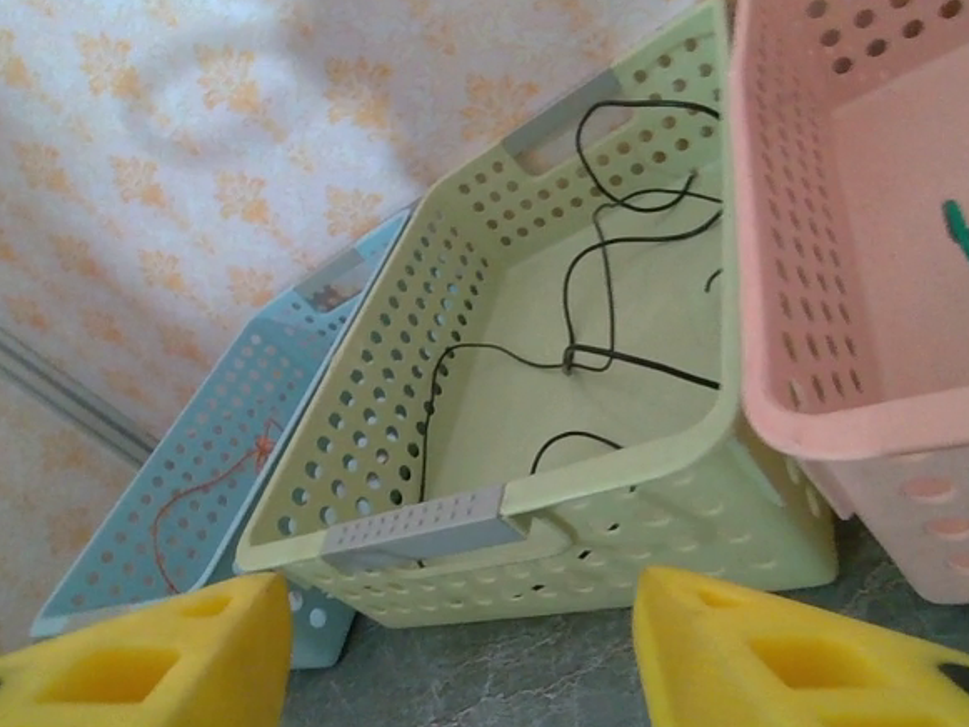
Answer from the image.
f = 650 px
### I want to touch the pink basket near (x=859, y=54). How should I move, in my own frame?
192 millimetres to the right, 66 millimetres up, 272 millimetres forward.

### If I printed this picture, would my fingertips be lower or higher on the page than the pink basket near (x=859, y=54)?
Lower.

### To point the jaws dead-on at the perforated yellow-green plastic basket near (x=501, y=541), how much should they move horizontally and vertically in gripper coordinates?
12 millimetres to the right, 51 millimetres down.

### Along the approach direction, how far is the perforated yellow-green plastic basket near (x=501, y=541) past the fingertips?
68 millimetres.

